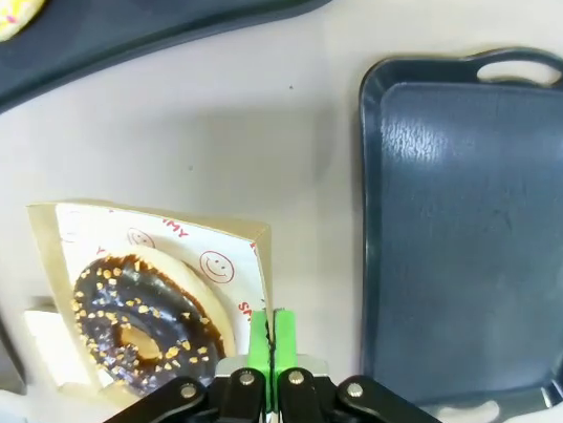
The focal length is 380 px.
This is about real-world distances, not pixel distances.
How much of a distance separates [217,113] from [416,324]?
0.898 feet

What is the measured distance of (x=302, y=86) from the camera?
0.298 meters

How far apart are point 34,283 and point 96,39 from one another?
0.984ft

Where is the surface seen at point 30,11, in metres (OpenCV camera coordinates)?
(-0.234, -0.195, 0.269)

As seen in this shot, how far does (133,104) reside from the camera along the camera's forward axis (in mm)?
314

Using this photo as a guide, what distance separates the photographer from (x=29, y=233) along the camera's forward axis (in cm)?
37.0

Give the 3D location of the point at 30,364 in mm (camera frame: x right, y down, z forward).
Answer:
(-375, 226, 448)

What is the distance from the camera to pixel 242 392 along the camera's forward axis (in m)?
0.094

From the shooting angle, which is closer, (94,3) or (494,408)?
(94,3)

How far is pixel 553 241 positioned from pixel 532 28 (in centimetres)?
20.3

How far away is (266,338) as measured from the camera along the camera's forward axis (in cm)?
12.5

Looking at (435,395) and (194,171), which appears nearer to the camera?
(194,171)

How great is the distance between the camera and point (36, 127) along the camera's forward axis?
32.9cm

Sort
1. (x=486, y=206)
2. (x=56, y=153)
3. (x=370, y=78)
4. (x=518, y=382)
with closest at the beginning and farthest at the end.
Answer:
(x=370, y=78), (x=486, y=206), (x=56, y=153), (x=518, y=382)

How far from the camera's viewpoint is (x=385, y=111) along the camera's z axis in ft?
0.960

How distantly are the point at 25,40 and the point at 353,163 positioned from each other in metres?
0.348

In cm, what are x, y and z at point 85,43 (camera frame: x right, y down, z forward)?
(-18.0, -15.9, 29.7)

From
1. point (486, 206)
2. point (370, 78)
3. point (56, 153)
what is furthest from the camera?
point (56, 153)

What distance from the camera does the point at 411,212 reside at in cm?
31.6

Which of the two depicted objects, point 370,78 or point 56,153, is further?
point 56,153

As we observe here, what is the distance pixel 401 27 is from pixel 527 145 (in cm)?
15.1

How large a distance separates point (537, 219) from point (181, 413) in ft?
1.154

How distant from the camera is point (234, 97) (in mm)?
306
